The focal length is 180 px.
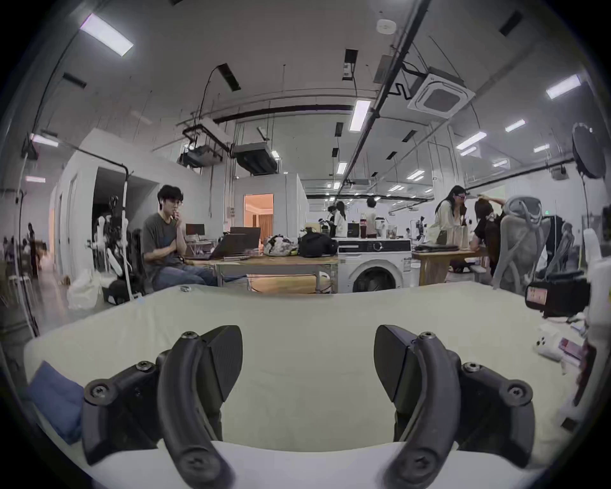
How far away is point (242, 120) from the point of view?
5024mm

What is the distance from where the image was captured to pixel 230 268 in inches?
50.31

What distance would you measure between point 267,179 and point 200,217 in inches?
104.42

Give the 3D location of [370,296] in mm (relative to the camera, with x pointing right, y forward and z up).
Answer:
(335, 878, -265)

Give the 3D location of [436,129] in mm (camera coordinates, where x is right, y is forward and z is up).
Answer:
(4018, 3859, 3573)

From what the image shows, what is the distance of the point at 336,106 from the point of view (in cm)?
309.8

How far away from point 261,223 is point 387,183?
5843mm

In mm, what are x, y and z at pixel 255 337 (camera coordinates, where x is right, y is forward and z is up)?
(-153, 493, -280)

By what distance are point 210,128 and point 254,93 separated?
150.8 centimetres

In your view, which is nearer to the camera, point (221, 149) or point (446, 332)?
point (446, 332)

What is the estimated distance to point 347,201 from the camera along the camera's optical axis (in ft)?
25.642

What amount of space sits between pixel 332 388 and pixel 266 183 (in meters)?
6.400

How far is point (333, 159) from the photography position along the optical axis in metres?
7.441

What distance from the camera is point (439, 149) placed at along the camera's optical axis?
475.2 centimetres

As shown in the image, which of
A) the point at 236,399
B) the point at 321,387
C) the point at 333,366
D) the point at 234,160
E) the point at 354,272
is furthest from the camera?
the point at 234,160

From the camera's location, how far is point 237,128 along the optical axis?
5210 millimetres

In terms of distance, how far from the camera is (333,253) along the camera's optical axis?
124.2 centimetres

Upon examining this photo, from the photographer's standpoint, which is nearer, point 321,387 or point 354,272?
point 321,387

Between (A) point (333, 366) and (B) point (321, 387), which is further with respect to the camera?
(A) point (333, 366)

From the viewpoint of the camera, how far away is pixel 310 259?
113.0 cm

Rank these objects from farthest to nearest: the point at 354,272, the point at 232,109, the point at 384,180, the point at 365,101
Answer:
the point at 384,180
the point at 232,109
the point at 365,101
the point at 354,272

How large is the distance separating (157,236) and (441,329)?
1.773m

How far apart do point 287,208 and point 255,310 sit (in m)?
5.633
